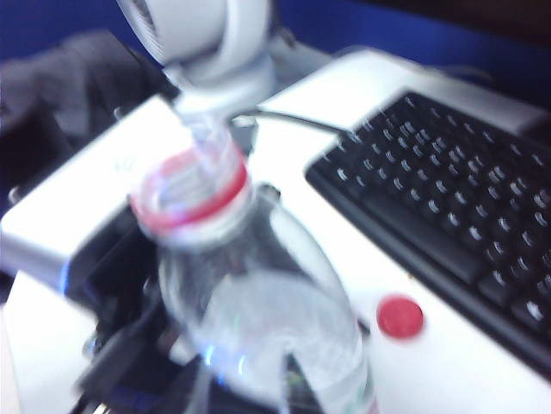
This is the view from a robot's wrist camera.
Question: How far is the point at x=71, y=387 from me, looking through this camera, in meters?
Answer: about 0.353 m

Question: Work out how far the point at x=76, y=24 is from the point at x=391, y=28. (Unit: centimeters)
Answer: about 45.4 cm

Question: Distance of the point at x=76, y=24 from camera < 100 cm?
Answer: yes

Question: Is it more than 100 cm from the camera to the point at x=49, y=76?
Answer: no

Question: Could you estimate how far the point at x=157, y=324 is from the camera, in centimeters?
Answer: about 16.8 cm

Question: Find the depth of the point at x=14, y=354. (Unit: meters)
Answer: about 0.393 m

